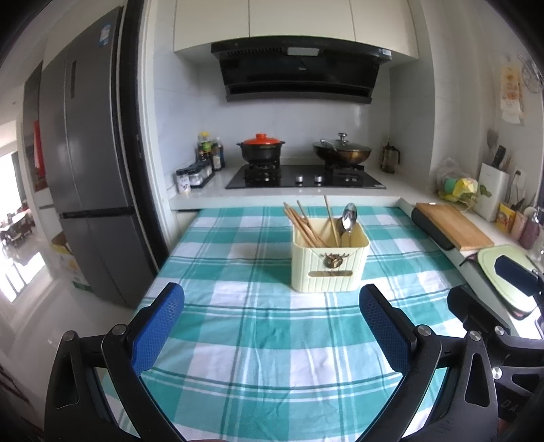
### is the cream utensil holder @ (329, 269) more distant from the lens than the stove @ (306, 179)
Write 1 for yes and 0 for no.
0

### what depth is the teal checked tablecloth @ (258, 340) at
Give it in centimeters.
35.2 cm

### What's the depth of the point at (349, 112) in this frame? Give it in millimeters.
1150 mm

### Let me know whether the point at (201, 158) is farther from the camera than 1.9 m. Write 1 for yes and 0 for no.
0

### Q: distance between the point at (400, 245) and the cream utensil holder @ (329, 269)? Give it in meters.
0.342 m

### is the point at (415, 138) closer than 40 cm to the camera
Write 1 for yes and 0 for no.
0

